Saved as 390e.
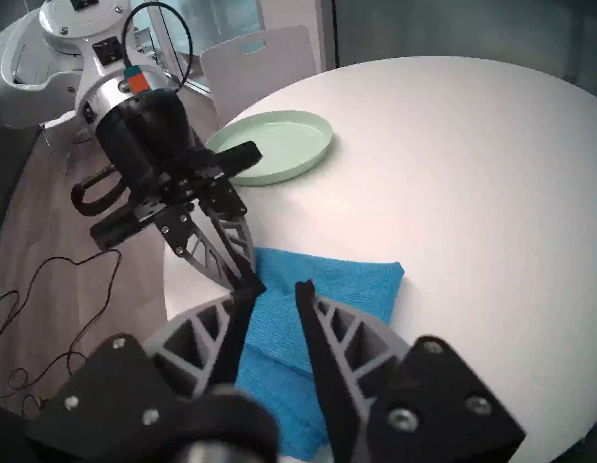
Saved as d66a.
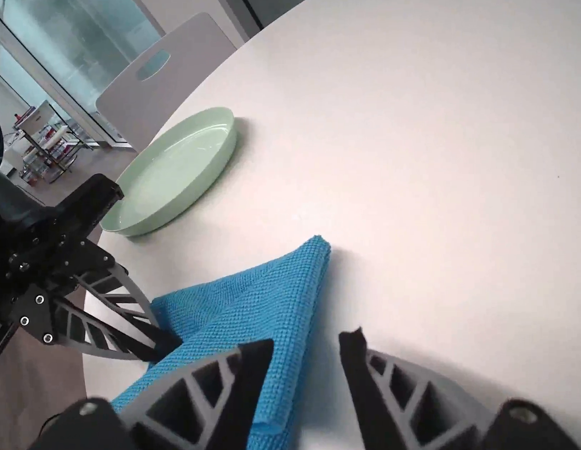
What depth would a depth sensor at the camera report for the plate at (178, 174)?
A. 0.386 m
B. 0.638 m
A.
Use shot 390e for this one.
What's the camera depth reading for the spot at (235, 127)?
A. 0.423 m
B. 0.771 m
A.
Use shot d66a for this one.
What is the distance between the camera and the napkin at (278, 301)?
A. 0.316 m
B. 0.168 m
B.
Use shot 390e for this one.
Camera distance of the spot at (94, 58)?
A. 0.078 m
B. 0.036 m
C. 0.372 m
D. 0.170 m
D.
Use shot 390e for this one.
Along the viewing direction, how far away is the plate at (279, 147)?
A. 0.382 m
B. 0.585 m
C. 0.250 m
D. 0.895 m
A.
